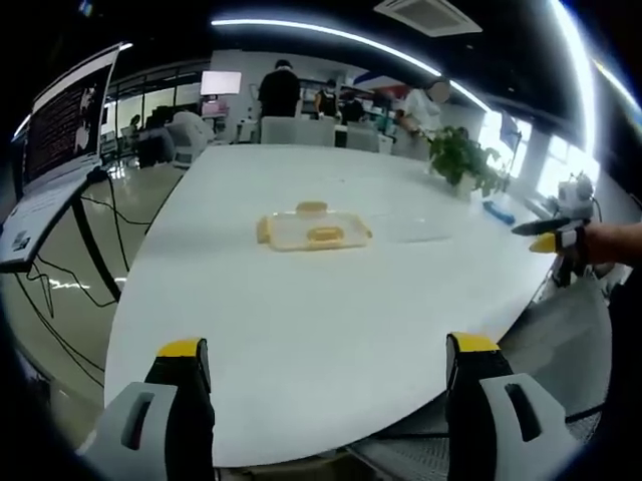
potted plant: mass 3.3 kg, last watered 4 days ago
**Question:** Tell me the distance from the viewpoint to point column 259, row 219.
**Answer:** Roughly 393 mm.

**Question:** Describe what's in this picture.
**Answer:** A fisheye view of an office with a white table holding a clear item with yellow clips and a leafy plant, gripper fingers with yellow tips in the foreground, and people in the background.

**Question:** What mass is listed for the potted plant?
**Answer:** The potted plant's listed mass is 3.3 kg.

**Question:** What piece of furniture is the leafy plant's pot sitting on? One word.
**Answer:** table

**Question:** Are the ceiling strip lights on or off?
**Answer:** on

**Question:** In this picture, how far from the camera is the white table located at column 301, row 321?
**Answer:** Roughly 229 mm.

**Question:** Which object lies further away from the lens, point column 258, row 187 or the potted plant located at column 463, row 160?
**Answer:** The potted plant located at column 463, row 160.

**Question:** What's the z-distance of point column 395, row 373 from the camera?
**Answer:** Roughly 185 mm.

